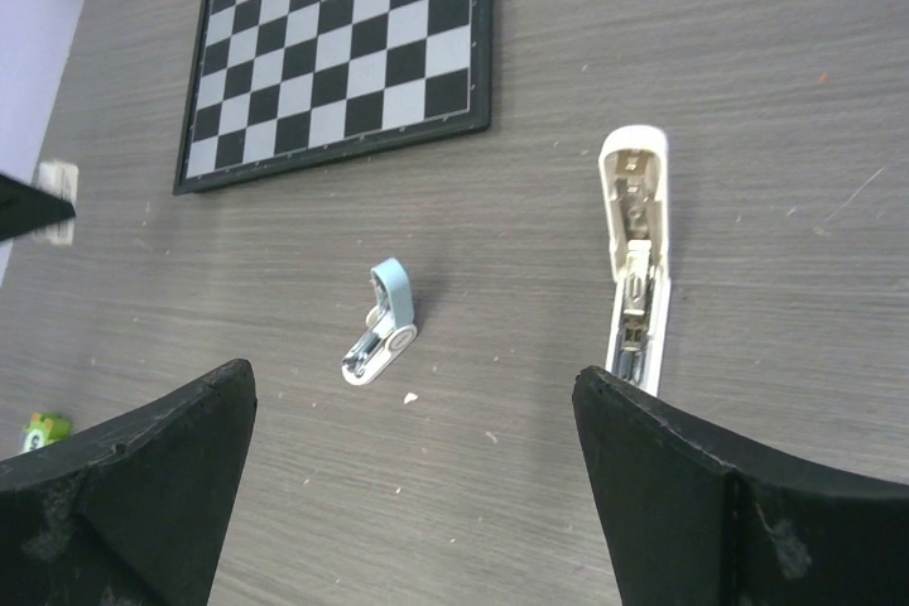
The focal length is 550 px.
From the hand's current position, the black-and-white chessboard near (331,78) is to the left.
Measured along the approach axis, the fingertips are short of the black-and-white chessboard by thirty-five centimetres.
